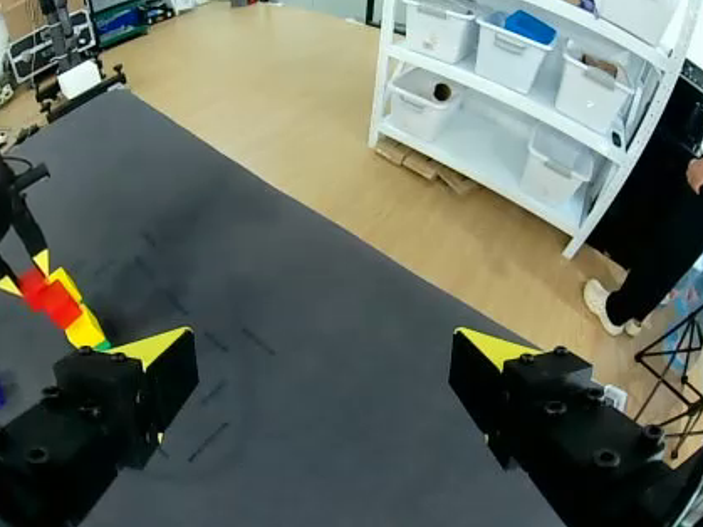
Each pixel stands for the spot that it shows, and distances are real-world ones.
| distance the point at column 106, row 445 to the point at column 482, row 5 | 169.4 centimetres. |
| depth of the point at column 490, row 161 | 146.8 centimetres. |
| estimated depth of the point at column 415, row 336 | 38.8 centimetres. |
